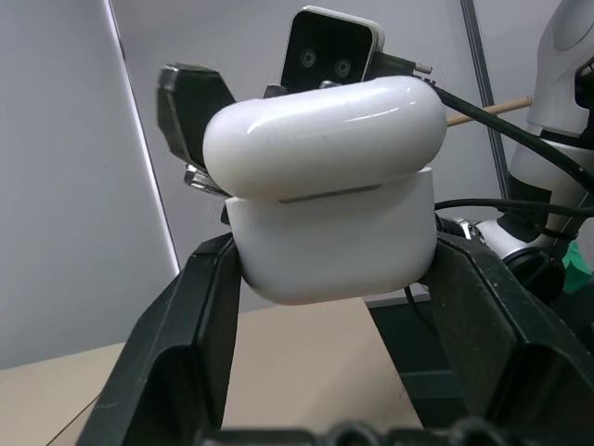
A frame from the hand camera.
[INFO] pixel [407, 275] distance from viewpoint: 86 mm
[INFO] less depth (pixel [68, 416] vs pixel [380, 255]): pixel [380, 255]
[INFO] camera-nearest of pixel [331, 205] and pixel [377, 41]: pixel [331, 205]
[INFO] pixel [326, 288] z distance from camera: 88 mm
[INFO] distance camera to pixel [381, 269]: 86 mm
